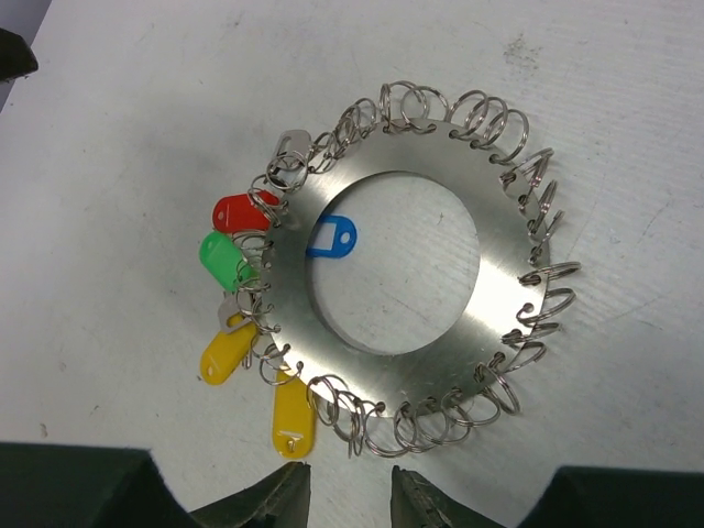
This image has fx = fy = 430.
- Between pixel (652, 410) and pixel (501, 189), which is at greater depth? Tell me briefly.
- Looking at pixel (652, 410) and pixel (501, 189), the one further back is pixel (501, 189).
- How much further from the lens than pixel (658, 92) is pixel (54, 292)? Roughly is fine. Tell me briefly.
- Behind pixel (658, 92), at a greater camera distance, sits pixel (54, 292), by 18 centimetres.
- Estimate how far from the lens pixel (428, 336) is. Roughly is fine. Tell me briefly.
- In camera coordinates, pixel (428, 336) has a depth of 18 centimetres.
